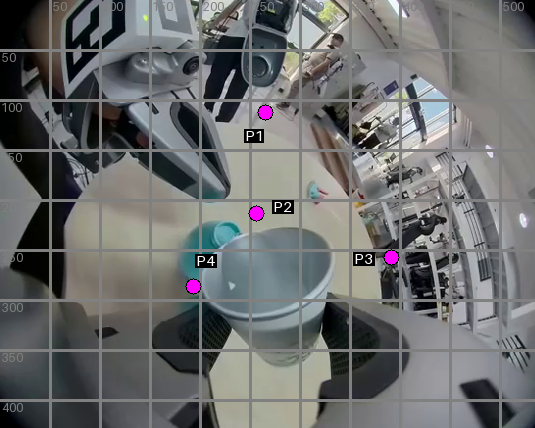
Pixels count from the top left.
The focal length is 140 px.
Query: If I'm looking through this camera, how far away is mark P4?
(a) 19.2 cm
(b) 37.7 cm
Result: (a)
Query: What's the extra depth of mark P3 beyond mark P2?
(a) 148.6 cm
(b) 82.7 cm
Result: (b)
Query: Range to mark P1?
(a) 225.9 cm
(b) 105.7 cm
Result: (a)
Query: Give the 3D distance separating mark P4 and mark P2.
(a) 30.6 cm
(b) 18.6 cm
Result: (b)
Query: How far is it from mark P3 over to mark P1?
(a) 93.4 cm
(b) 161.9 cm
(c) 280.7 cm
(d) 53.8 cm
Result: (c)
